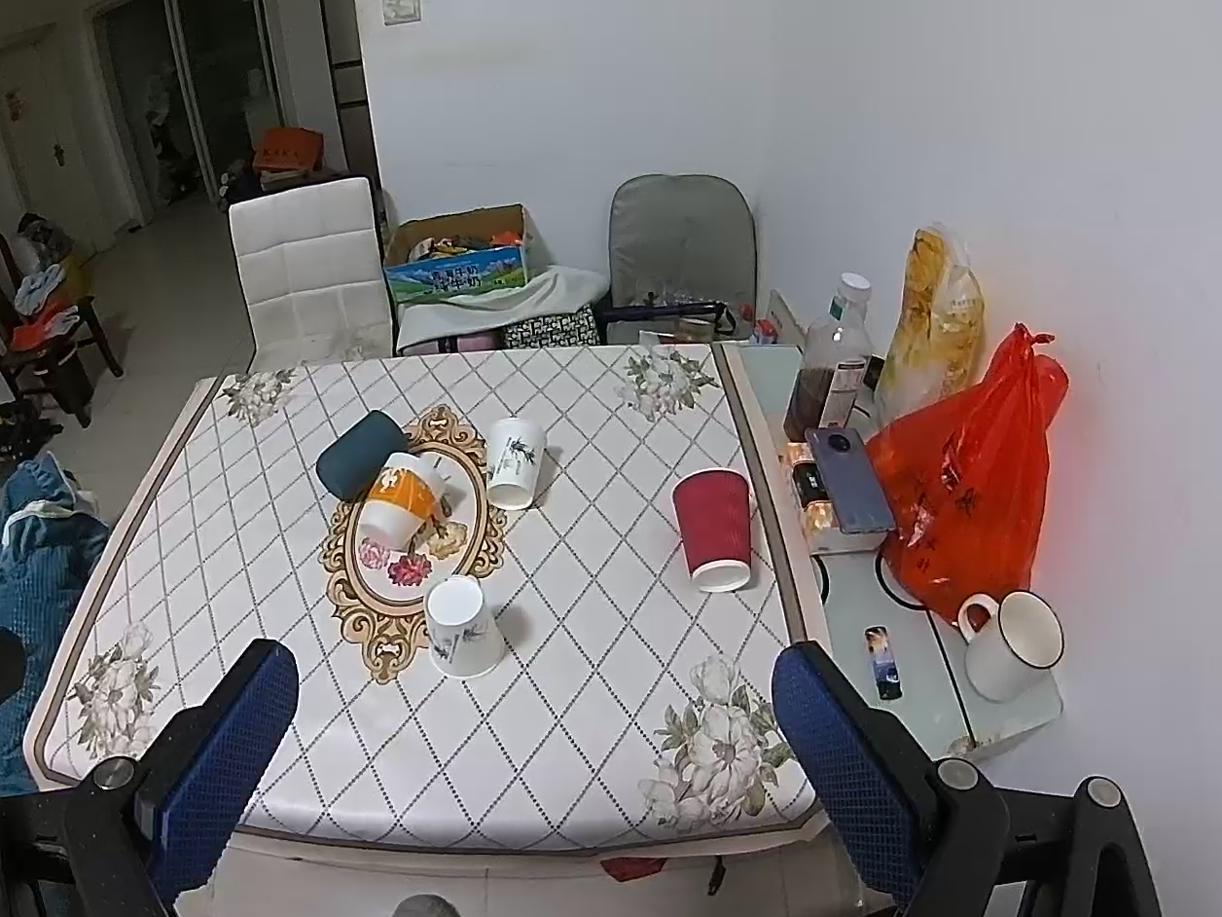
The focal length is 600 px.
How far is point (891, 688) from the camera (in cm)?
49.4
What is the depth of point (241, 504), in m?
0.72
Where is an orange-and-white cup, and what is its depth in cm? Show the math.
Position in the image: (404, 494)
Endpoints: (377, 542), (425, 459)
Apparent span = sqrt((425 - 377)^2 + (542 - 459)^2) = 96 px
Real span ≈ 10.6 cm
Distance = focal length * real span / apparent span = 600 * 10.6 / 96 = 66.2 cm
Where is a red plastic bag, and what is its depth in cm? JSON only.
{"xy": [961, 467], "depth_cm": 49.5}
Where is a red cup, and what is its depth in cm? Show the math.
Position in the image: (712, 497)
Endpoints: (707, 469), (721, 591)
Apparent span = sqrt((721 - 707)^2 + (591 - 469)^2) = 123 px
Real span ≈ 12.8 cm
Distance = focal length * real span / apparent span = 600 * 12.8 / 123 = 62.4 cm
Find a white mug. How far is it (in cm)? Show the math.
Position in the image: (464, 634)
Endpoints: (429, 640), (493, 614)
Apparent span = sqrt((493 - 429)^2 + (640 - 614)^2) = 69 px
Real span ≈ 6.2 cm
Distance = focal length * real span / apparent span = 600 * 6.2 / 69 = 53.9 cm
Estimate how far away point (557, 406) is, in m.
0.82
